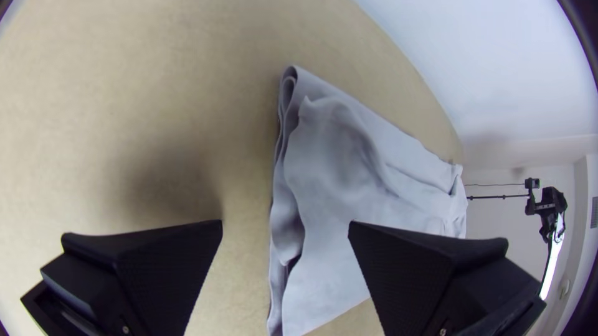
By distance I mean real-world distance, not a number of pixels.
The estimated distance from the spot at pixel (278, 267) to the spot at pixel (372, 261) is 8 cm.
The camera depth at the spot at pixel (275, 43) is 15 cm.
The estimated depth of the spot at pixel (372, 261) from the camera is 8 cm.
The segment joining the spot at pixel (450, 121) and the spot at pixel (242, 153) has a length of 84 cm.
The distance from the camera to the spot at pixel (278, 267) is 14 cm.
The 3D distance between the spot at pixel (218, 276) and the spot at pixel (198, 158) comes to 7 cm.
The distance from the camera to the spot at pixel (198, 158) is 12 cm.
